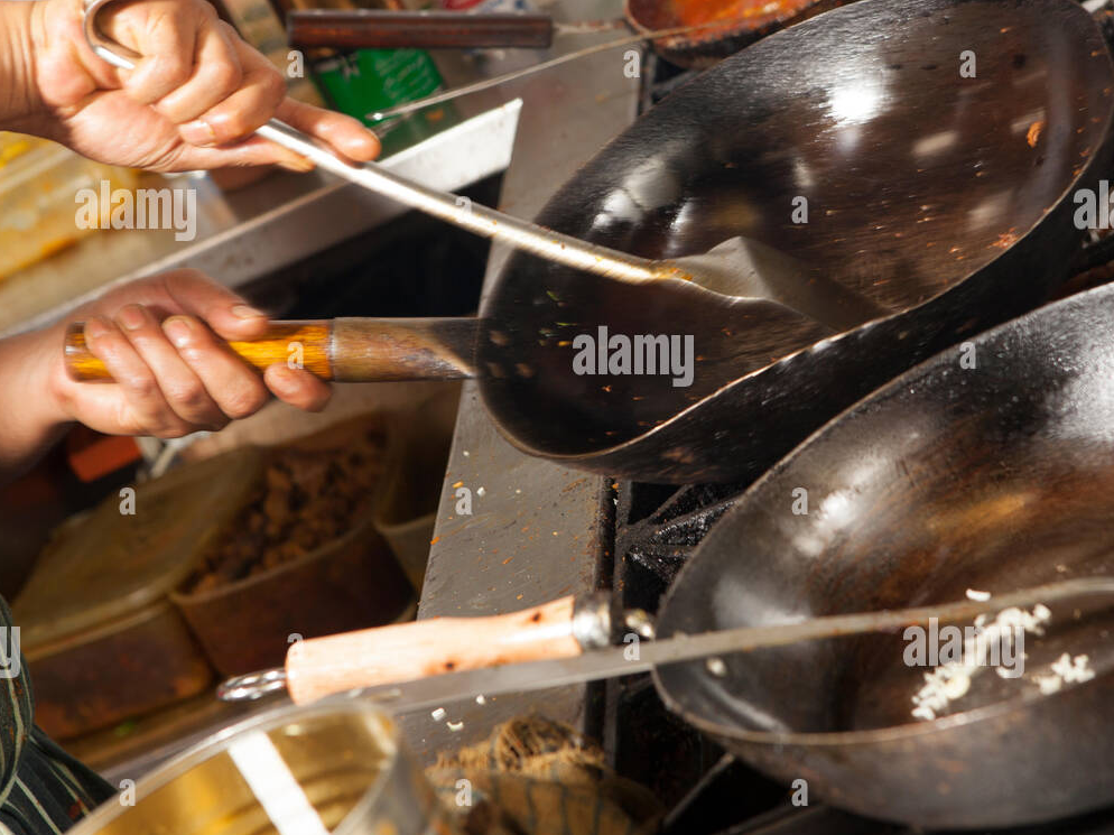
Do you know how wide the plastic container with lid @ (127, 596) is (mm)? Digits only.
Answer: 156
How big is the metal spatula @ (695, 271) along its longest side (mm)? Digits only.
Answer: 377
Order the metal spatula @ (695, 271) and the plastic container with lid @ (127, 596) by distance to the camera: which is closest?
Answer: metal spatula
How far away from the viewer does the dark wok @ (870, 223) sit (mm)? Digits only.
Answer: 919
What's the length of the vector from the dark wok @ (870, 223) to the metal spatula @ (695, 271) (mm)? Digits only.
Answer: 104
